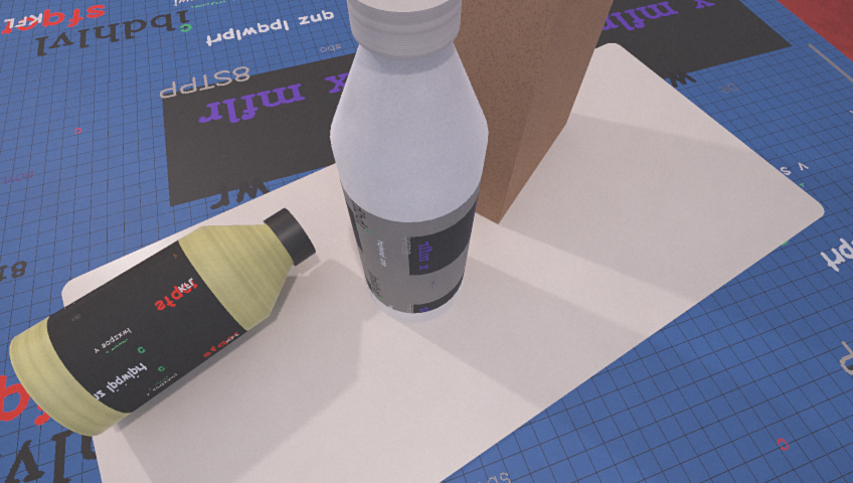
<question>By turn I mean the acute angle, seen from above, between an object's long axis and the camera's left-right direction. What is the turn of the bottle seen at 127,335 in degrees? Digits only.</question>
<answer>41</answer>
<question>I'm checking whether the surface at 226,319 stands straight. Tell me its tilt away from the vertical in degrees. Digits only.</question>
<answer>21</answer>
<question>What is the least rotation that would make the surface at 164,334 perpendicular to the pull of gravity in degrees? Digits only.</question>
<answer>46</answer>
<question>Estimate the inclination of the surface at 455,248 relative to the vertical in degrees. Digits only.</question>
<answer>0</answer>
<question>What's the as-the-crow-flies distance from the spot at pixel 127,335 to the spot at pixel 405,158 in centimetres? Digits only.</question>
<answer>15</answer>
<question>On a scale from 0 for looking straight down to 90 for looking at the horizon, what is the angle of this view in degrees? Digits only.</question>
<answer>30</answer>
